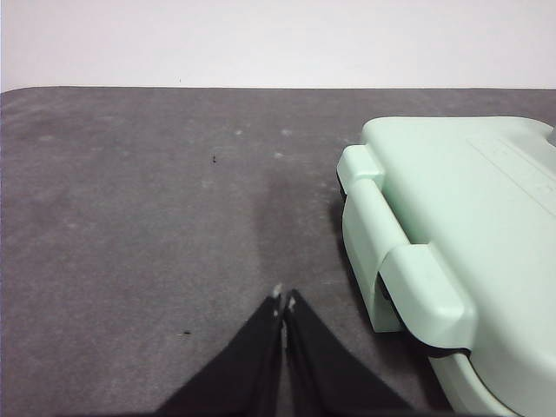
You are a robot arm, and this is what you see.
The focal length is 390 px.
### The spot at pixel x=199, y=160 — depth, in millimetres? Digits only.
454

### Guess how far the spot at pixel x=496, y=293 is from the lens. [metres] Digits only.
0.170

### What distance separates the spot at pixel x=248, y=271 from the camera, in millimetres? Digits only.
302

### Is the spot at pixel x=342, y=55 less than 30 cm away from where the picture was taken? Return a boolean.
false

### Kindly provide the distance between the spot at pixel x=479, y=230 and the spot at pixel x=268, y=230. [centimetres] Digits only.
18.3

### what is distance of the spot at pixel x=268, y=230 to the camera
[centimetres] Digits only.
34.6

